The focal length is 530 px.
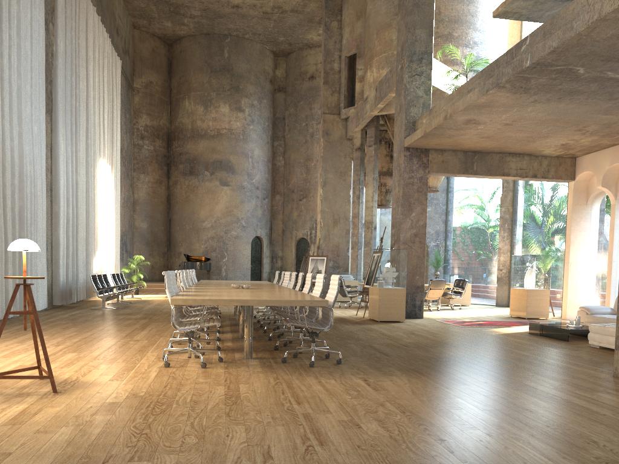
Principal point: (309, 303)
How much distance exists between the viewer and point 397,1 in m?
15.1

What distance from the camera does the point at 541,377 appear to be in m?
5.55

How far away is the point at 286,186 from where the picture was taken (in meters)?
26.5

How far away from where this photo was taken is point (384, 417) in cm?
393

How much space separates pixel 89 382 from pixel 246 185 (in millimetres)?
20915

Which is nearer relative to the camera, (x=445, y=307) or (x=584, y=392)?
(x=584, y=392)

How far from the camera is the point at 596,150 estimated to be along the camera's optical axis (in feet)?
38.7

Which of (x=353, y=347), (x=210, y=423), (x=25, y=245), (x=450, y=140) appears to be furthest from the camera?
(x=450, y=140)

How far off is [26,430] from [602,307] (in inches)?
385

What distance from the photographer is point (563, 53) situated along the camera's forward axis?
6.66m

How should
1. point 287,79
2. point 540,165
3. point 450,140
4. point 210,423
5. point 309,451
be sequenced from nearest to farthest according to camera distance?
1. point 309,451
2. point 210,423
3. point 450,140
4. point 540,165
5. point 287,79

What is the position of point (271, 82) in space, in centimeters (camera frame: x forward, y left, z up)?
(2577, 186, 1074)

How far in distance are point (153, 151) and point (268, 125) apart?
554cm

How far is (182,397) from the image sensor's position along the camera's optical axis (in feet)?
14.4

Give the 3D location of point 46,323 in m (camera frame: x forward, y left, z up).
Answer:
(9.55, 4.72, -0.36)

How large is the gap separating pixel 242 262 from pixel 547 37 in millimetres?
19064

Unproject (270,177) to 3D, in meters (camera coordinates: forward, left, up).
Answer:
(26.18, 1.92, 6.24)

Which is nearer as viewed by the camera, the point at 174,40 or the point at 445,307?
the point at 445,307

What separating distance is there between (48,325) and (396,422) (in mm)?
7550

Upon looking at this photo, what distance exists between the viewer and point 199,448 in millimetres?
3160

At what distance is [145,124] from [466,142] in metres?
17.4

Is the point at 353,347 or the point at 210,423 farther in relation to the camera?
the point at 353,347

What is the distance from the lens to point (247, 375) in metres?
5.34
